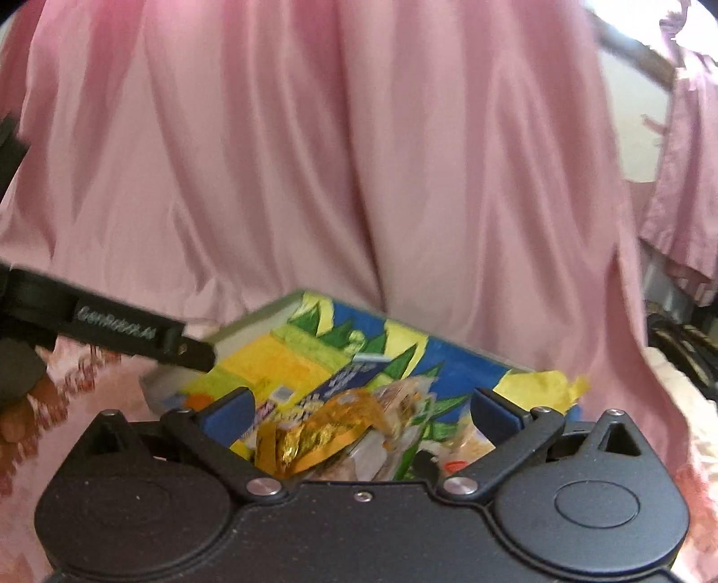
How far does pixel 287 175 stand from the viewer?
0.382 m

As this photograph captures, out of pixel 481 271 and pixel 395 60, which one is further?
pixel 481 271

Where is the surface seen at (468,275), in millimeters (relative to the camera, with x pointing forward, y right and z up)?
(363, 119, 38)

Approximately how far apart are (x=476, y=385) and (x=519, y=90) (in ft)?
1.144

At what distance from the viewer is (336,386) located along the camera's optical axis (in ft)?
0.964

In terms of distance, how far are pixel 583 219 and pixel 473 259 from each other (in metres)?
0.147

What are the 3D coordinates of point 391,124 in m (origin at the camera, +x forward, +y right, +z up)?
(0.308, 0.029, 0.191)

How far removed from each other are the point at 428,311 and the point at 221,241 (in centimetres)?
28.0

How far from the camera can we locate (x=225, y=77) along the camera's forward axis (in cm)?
32.2

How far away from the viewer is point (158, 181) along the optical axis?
0.429 m

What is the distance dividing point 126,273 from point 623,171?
0.700m

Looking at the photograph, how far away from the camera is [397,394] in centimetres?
24.6

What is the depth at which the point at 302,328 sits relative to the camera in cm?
40.5

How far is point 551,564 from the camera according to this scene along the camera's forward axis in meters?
0.033

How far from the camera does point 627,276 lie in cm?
29.7

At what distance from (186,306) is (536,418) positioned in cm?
42.5

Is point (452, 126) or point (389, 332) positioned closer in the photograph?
point (452, 126)

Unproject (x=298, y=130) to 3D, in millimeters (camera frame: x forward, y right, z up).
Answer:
(358, -78, 216)

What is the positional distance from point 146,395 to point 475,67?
47.3 centimetres

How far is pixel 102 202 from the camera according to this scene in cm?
40.3
